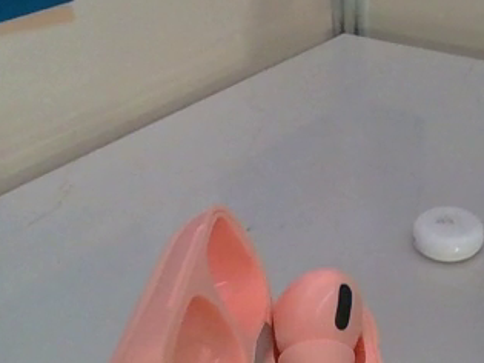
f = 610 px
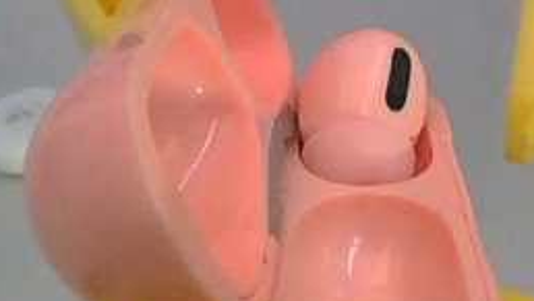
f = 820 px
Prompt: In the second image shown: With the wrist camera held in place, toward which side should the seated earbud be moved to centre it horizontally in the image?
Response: left

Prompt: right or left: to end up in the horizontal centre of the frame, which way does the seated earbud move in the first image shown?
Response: left

